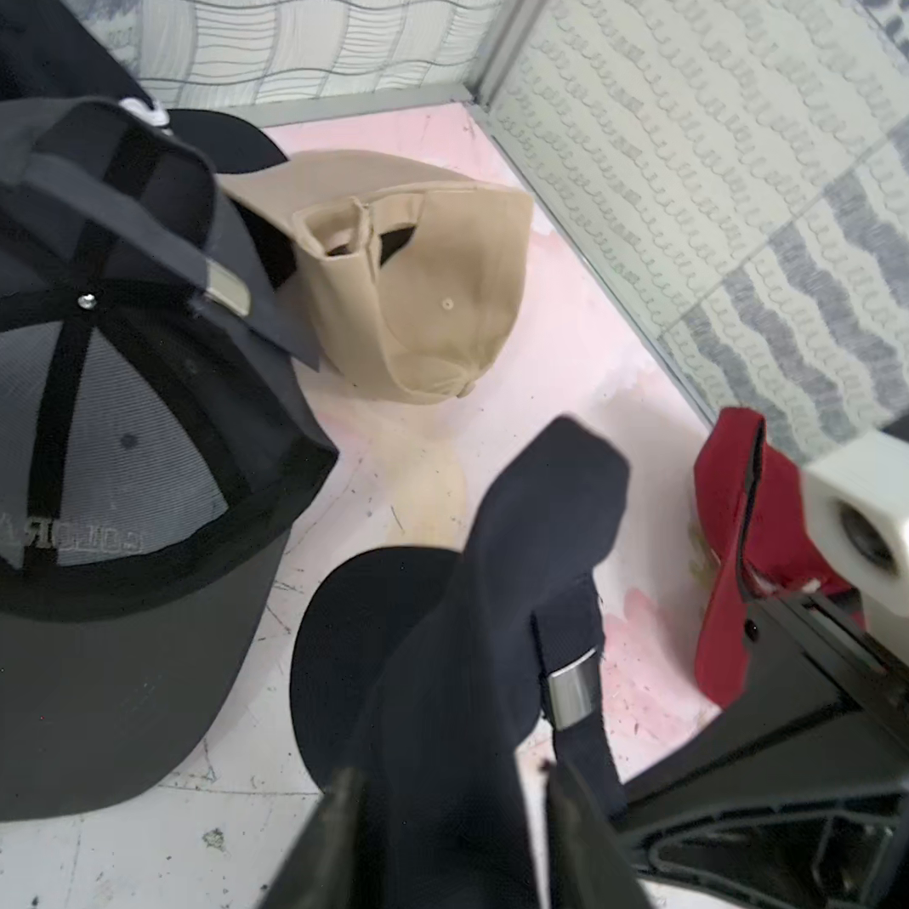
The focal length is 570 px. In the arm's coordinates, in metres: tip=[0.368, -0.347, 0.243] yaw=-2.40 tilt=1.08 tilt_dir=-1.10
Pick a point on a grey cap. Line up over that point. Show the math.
Grey cap: pixel (6, 422)
Going straight down, the gripper lands at: (243, 827)
Error right in the image ≈ -0.143 m
Error up in the image ≈ 0.157 m
Image right, in the arm's axes = (cos(yaw), sin(yaw)) = (cos(-2.40), sin(-2.40)) = (-0.737, -0.675)
Image up, in the arm's axes = (-sin(yaw), cos(yaw)) = (0.675, -0.737)
Move = error right × image right + error up × image up = -0.143 × (-0.737, -0.675) + 0.157 × (0.675, -0.737) = (0.211, -0.019) m
New position = tip + move = (0.368, -0.347) + (0.211, -0.019) = (0.579, -0.366) m
Length of the move = √(0.211² + (-0.019)²) = 0.212 m
Already lined up (within 0.02 m)? 0.212 ≥ 0.02, so no
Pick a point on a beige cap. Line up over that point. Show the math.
Beige cap: pixel (410, 277)
Going straight down, the gripper lands at: (243, 827)
Error right in the image ≈ 0.049 m
Error up in the image ≈ 0.323 m
Image right, in the arm's axes = (cos(yaw), sin(yaw)) = (cos(-2.40), sin(-2.40)) = (-0.737, -0.675)
Image up, in the arm's axes = (-sin(yaw), cos(yaw)) = (0.675, -0.737)
Move = error right × image right + error up × image up = 0.049 × (-0.737, -0.675) + 0.323 × (0.675, -0.737) = (0.182, -0.271) m
New position = tip + move = (0.368, -0.347) + (0.182, -0.271) = (0.550, -0.618) m
Length of the move = √(0.182² + (-0.271)²) = 0.326 m
Already lined up (within 0.02 m)? 0.326 ≥ 0.02, so no
